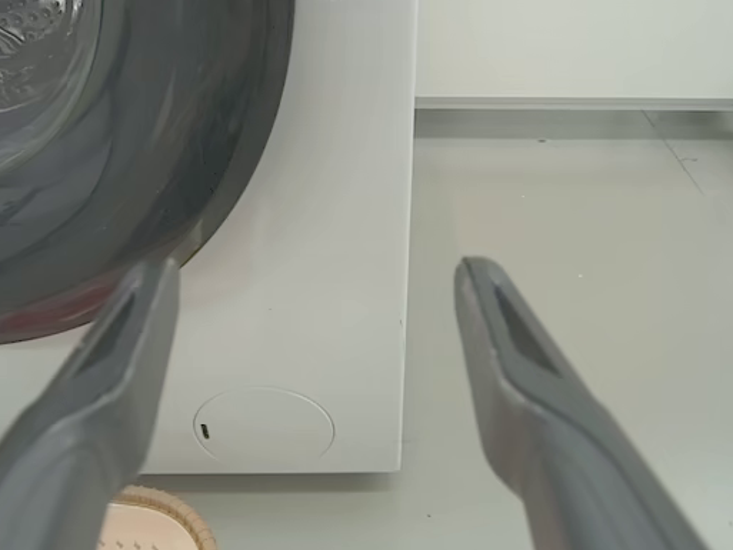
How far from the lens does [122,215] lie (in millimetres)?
401

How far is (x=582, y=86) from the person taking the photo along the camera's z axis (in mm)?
1037

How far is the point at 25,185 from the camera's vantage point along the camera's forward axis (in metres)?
0.40

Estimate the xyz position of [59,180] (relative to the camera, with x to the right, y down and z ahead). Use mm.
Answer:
(-177, -54, 397)

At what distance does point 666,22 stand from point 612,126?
0.715ft

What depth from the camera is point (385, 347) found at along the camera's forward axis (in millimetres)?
509

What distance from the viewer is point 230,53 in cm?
35.3

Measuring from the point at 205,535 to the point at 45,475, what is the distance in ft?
1.22

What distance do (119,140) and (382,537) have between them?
38.9cm

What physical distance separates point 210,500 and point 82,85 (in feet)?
1.28

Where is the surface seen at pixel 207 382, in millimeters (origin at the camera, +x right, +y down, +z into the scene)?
(-118, 79, 521)

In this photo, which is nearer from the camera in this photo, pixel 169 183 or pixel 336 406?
pixel 169 183

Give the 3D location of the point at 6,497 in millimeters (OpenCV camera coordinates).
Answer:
(-35, 22, 68)

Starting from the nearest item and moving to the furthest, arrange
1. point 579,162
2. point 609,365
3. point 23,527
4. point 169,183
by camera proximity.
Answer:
point 23,527 → point 169,183 → point 609,365 → point 579,162

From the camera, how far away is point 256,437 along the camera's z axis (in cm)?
56.4

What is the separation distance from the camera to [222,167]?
389 millimetres

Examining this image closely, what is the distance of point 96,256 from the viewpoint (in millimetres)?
412

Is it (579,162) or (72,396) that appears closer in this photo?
(72,396)

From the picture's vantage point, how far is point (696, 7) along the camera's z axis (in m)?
0.97

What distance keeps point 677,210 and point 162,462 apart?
0.76 metres

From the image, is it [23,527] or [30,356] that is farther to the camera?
[30,356]

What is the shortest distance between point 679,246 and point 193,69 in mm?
742

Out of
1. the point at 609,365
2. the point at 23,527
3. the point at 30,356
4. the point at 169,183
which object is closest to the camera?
the point at 23,527
